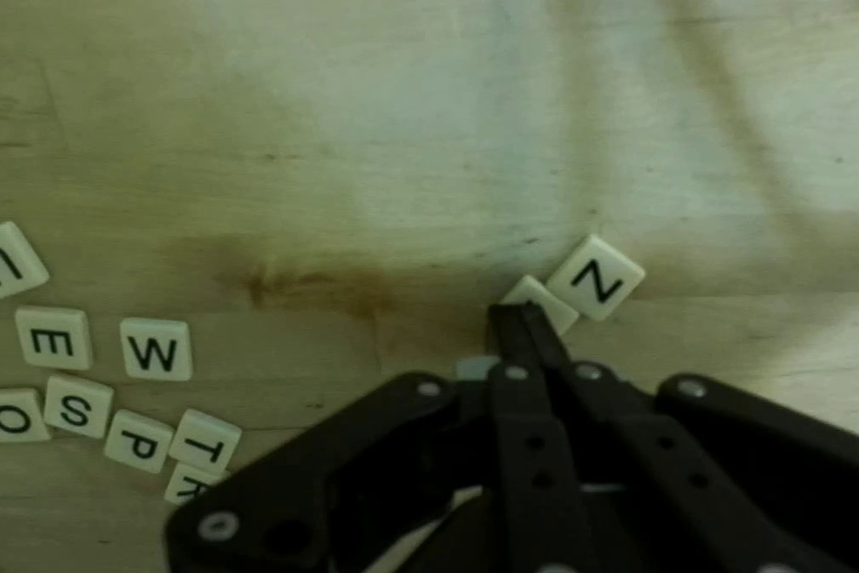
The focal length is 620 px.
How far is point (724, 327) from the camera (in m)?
0.173
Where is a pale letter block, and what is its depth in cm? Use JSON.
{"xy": [554, 309], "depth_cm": 17.2}
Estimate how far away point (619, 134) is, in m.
0.151
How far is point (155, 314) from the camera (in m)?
0.179
